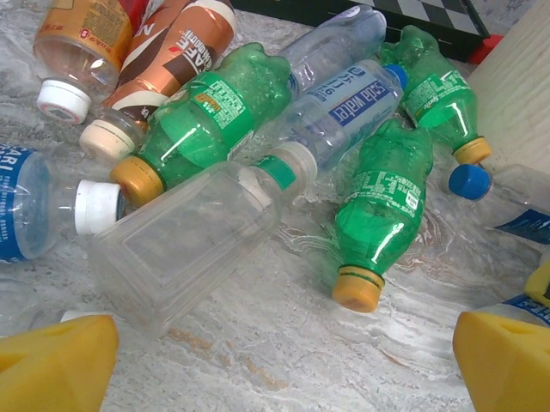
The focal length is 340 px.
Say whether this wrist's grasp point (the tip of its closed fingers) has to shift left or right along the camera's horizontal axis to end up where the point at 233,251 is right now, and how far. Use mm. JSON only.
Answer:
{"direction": "left", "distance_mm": 27}

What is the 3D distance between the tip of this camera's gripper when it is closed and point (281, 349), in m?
0.142

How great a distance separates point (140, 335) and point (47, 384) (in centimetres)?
14.3

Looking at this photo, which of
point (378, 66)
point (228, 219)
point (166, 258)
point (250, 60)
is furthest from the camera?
point (378, 66)

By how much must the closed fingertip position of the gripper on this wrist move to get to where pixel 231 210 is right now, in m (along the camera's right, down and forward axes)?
(-0.029, -0.033, 0.102)

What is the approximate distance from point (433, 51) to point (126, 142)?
311 mm

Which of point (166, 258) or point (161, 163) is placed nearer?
point (166, 258)

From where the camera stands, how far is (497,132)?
1.143ft

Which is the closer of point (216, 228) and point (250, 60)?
point (216, 228)

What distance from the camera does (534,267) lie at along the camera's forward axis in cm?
32.8

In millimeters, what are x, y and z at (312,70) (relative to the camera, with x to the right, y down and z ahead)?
(28, -115, 284)

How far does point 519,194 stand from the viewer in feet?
0.960

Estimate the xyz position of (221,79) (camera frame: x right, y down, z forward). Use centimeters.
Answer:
(-3.9, -8.6, 22.8)

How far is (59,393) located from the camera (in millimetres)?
71

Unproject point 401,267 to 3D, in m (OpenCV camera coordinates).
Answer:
(0.102, 0.051, 0.281)

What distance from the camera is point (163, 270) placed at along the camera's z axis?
16.4cm

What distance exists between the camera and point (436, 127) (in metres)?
0.338

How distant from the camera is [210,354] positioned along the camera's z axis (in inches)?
8.16

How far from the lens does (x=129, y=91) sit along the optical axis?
0.229 meters

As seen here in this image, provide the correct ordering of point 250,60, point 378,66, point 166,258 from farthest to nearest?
point 378,66, point 250,60, point 166,258

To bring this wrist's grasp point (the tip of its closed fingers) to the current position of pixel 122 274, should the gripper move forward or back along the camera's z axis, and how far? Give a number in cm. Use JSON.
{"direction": "forward", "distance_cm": 6.1}

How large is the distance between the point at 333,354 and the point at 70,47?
0.908 ft

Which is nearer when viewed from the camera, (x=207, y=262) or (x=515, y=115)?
(x=207, y=262)

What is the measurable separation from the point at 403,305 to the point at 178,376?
0.172 metres

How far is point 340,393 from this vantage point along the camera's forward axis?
220mm

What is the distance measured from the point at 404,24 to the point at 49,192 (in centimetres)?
41.2

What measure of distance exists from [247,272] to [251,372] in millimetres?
64
